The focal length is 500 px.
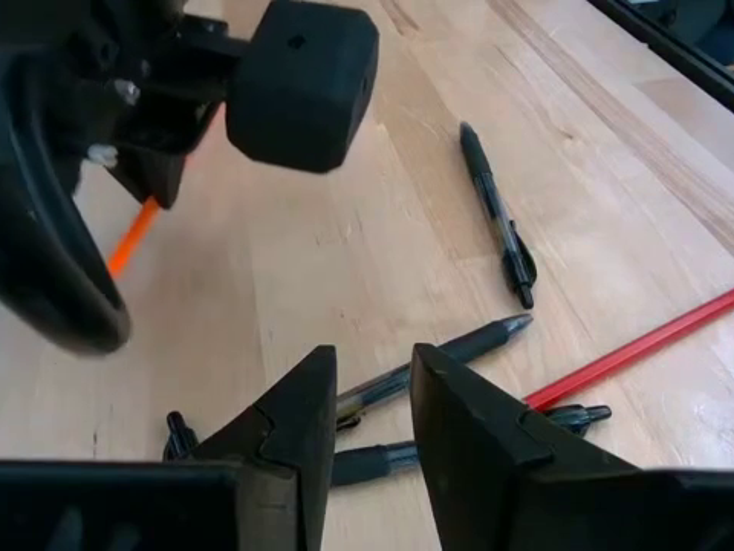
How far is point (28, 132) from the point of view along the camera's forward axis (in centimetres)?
9.7

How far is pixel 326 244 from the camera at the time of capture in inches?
9.81

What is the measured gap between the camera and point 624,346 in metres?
0.217

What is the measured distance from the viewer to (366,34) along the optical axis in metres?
0.162

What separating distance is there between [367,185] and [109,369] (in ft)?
0.531

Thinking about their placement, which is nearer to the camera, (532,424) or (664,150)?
(532,424)

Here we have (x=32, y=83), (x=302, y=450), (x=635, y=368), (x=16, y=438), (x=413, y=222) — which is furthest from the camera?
(x=413, y=222)

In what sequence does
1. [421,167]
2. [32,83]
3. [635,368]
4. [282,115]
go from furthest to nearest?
1. [421,167]
2. [635,368]
3. [282,115]
4. [32,83]

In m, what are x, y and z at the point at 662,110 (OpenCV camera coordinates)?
(0.197, -0.110, 0.345)

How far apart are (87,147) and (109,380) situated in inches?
4.22

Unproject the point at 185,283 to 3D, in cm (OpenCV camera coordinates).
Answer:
(-8.6, 0.4, 22.8)

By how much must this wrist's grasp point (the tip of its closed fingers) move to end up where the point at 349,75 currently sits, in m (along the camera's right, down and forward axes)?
(-0.007, -0.081, 0.041)

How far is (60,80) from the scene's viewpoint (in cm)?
11.2

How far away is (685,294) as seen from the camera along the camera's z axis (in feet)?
0.784

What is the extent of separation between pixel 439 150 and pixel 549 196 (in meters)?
0.069

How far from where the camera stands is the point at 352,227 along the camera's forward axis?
0.258 m

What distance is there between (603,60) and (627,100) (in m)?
0.056

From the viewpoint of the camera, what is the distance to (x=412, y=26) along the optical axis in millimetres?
417

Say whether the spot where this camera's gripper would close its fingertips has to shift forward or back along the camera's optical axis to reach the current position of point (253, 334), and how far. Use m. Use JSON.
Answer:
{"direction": "forward", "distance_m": 0.102}

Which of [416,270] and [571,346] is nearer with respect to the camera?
[571,346]

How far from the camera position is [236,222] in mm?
256

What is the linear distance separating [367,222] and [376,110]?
0.108m

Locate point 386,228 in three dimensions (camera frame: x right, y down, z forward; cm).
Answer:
(0.9, -2.4, 25.8)

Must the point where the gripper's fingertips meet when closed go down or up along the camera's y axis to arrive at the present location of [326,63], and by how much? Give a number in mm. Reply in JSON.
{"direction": "up", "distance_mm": 85}

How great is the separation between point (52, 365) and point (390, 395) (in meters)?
0.141

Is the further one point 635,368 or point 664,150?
point 664,150

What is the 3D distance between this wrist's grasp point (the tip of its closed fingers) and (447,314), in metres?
0.119
